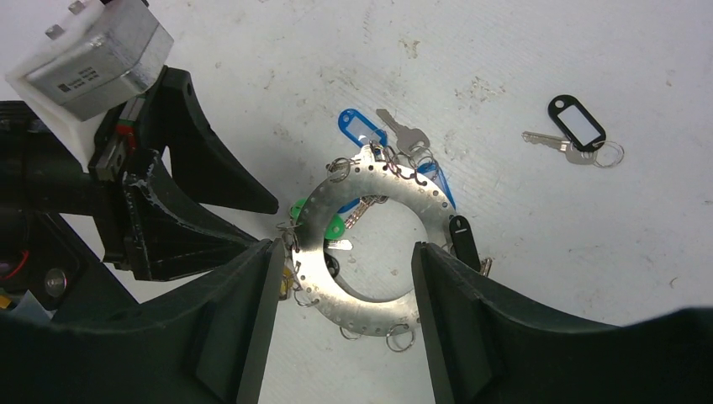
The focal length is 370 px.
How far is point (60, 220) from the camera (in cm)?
40.1
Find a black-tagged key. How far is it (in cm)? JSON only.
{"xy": [570, 115], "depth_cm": 26.8}
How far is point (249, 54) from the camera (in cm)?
34.6
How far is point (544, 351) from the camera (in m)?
0.050
